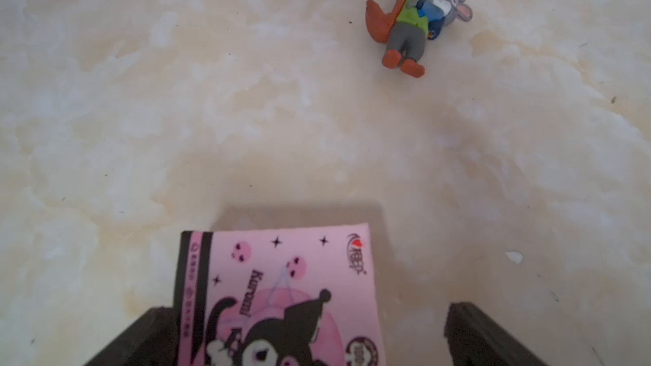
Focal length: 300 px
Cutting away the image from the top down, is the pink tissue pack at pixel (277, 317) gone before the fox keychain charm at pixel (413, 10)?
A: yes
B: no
B: no
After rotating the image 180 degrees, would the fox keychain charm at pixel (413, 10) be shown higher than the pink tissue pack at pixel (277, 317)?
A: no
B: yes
A: no
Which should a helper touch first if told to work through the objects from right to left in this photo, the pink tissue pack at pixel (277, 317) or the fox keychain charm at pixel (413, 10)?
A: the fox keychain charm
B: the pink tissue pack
A: the fox keychain charm
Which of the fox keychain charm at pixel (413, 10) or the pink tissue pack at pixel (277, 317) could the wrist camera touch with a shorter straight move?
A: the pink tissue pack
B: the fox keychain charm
A: the pink tissue pack
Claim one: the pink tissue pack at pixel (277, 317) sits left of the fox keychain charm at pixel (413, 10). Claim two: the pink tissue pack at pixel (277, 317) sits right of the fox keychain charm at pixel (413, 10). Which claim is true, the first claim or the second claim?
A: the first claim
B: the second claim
A: the first claim
